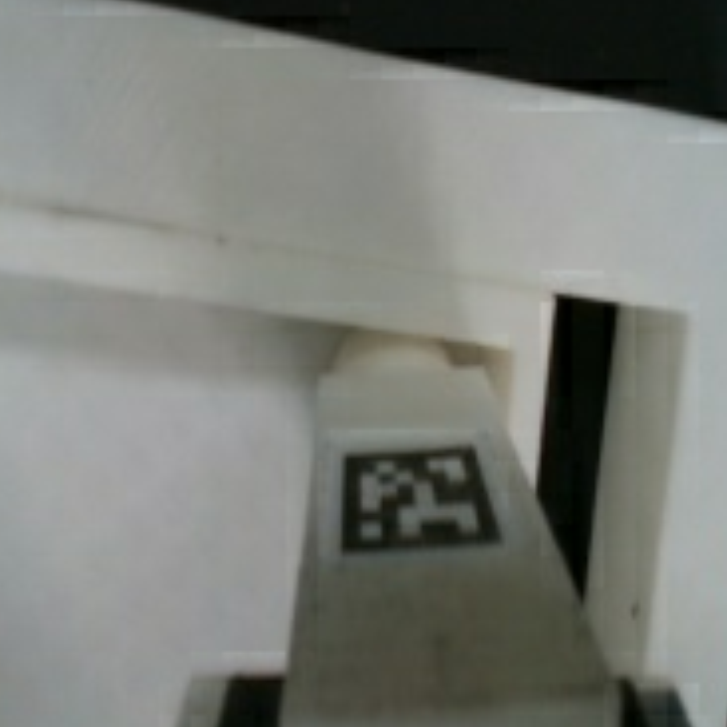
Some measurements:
### i need the depth for the surface at (474, 69)
(in metres) Return JSON.
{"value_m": 0.140}

### camera to the surface at (442, 81) distance pls
(in metres) Return JSON.
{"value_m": 0.112}

### Depth estimate for the surface at (256, 137), please. (in metres) Return JSON.
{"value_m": 0.112}

### Camera distance of the surface at (244, 431)? (in metres) Return JSON.
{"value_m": 0.148}

### Which object has the greater depth, the surface at (276, 168) or the surface at (129, 721)? Return JSON.
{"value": "surface at (129, 721)"}

### i need the depth for the surface at (331, 311)
(in metres) Return JSON.
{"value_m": 0.117}

### how far between the surface at (244, 431) and the surface at (129, 721)
(in metres) Return JSON.
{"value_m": 0.051}

